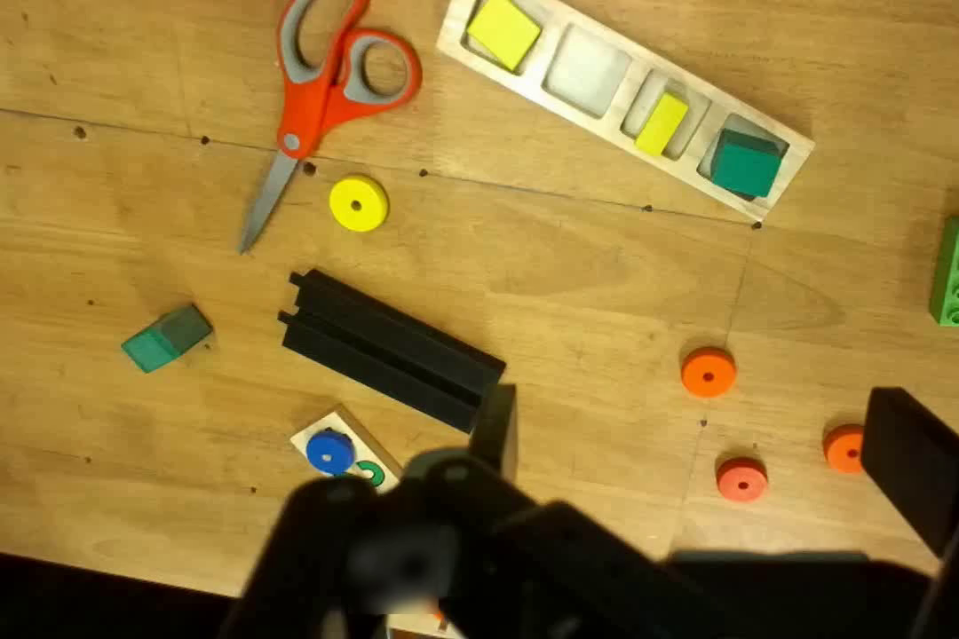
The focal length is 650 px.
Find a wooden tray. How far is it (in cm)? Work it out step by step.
Position in the image: (622, 96)
Endpoints: (598, 136), (646, 48)
Size in pixels = sqrt((646 - 598)^2 + (136 - 48)^2) = 100 px
Real size ≈ 5.3 cm
Depth = focal length * real size / size in pixels = 650 * 5.3 / 100 = 34.5 cm
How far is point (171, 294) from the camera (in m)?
0.486
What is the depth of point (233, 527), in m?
0.597
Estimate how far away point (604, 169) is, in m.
0.399
